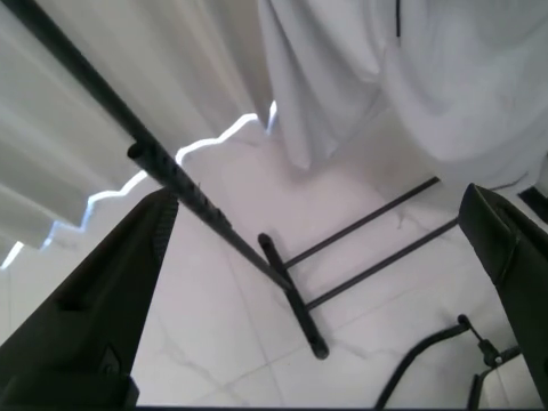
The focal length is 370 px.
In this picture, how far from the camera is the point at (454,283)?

Around 38.7 in

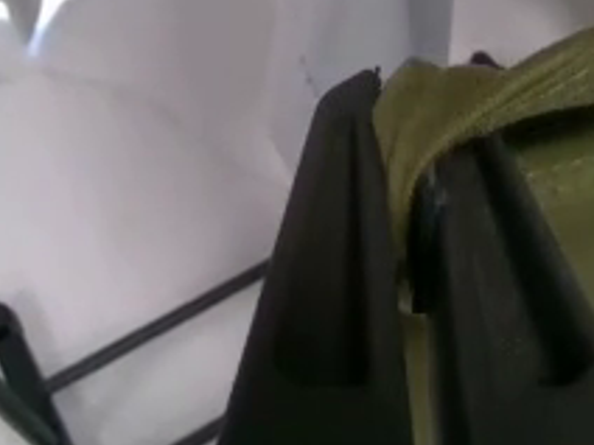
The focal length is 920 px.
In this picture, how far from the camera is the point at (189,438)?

Around 41.7 in

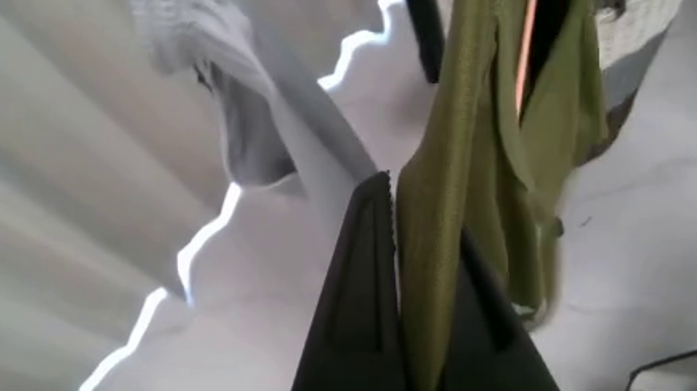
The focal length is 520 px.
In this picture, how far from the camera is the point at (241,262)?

Around 56.0 in

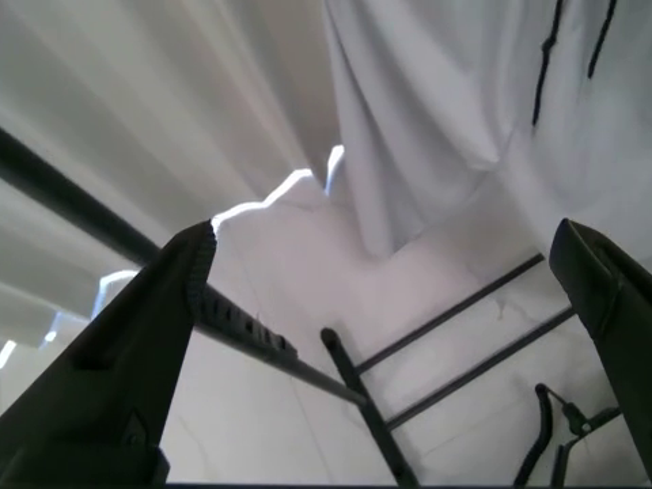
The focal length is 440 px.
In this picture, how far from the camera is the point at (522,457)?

Around 35.0 in

